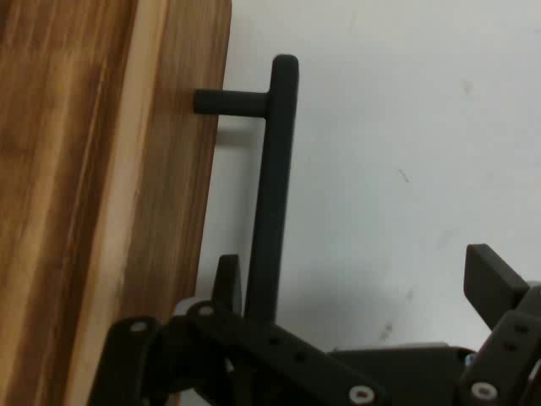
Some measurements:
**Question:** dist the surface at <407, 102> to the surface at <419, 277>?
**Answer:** Straight line: 10.9 centimetres.

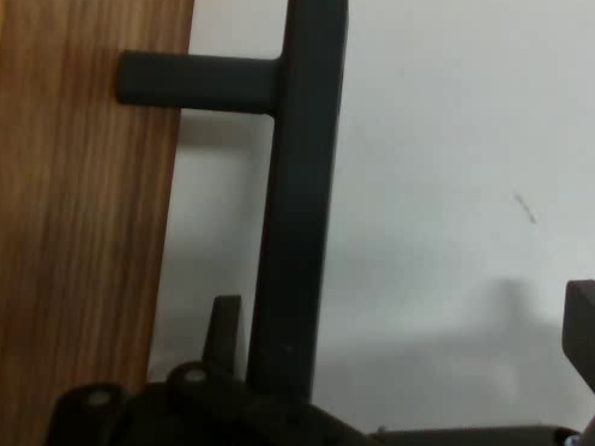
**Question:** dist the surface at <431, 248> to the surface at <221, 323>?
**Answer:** Straight line: 8.2 centimetres.

